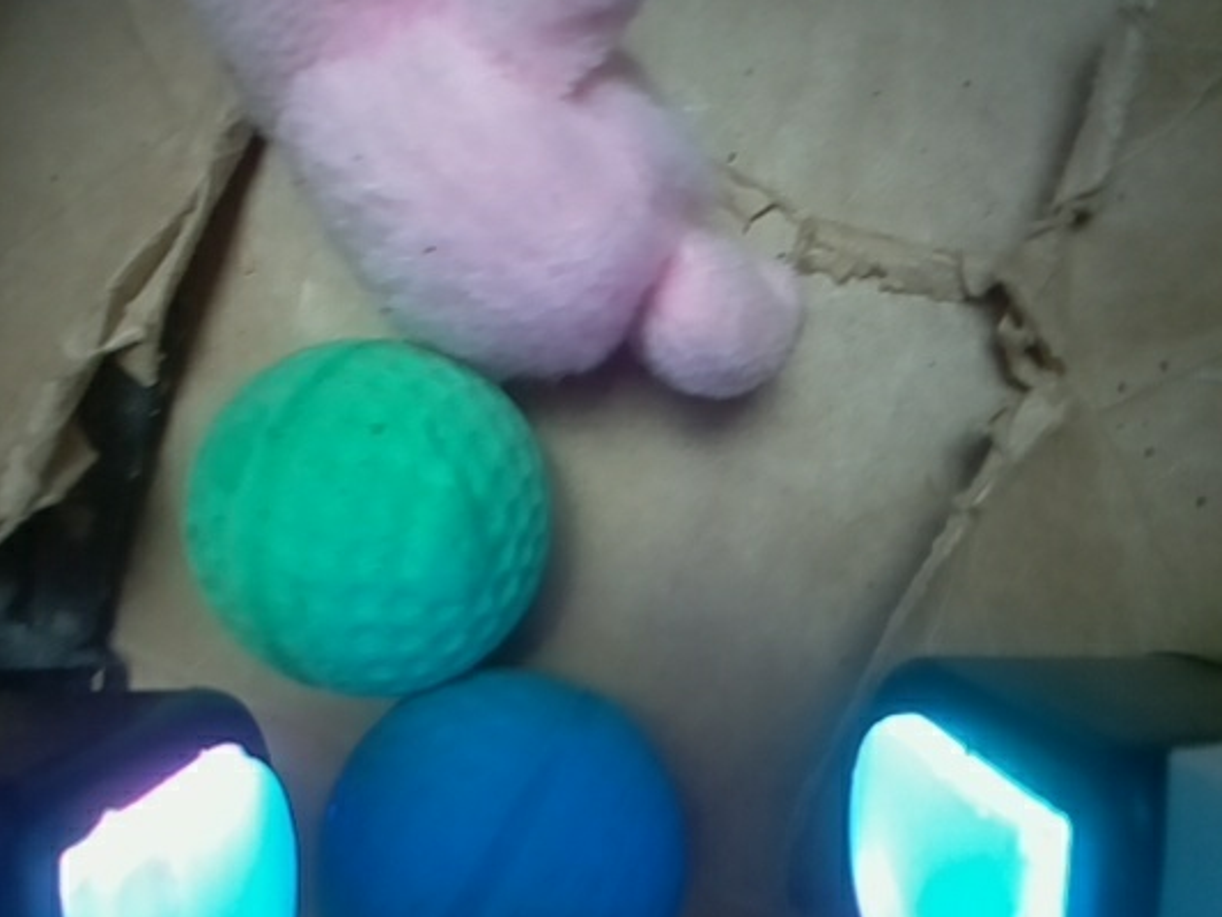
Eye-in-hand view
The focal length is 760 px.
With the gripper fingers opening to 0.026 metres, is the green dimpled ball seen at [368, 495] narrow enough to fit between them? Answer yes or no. no
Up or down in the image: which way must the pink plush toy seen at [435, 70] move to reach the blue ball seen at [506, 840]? down
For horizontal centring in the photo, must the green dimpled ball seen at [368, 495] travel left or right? right
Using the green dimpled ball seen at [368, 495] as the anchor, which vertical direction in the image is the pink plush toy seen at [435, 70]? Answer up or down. up
